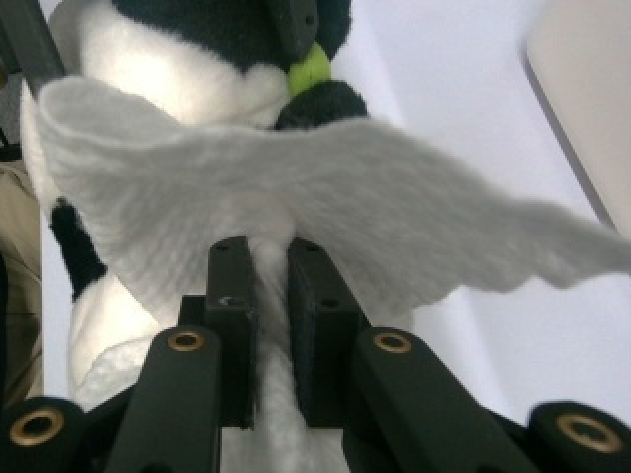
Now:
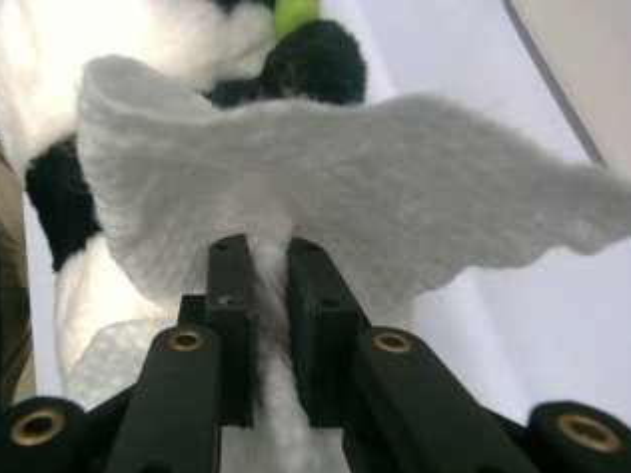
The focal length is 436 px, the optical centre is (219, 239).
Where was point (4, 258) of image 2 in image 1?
[14, 282]
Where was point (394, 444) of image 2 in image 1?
on the gripper
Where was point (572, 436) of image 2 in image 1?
on the gripper
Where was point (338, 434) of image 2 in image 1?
on the gripper
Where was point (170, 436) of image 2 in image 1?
on the gripper
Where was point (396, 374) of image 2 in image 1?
on the gripper
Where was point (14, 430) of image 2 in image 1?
on the gripper
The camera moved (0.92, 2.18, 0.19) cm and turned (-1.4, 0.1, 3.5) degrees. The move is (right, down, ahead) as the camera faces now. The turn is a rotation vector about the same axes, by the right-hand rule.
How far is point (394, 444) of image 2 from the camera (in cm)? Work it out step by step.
Match in image 1: it moves with the camera, so can't triangulate
Estimated depth ≈ 5.5 cm
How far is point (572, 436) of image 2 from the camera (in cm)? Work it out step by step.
Match in image 1: it moves with the camera, so can't triangulate
Estimated depth ≈ 5.3 cm
